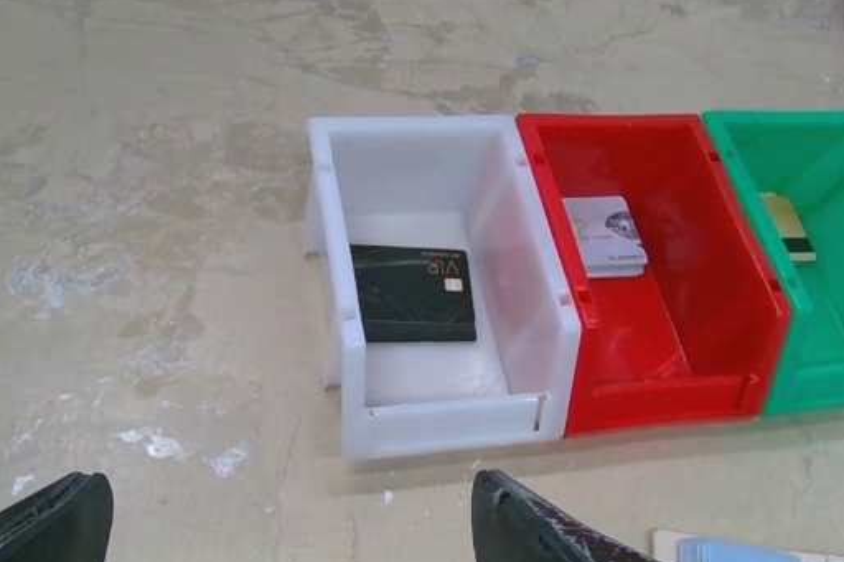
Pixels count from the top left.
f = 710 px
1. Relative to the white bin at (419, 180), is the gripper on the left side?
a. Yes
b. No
a
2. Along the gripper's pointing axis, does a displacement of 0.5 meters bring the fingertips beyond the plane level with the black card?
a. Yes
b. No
a
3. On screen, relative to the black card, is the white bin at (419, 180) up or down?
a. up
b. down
a
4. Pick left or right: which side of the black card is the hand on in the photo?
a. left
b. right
a
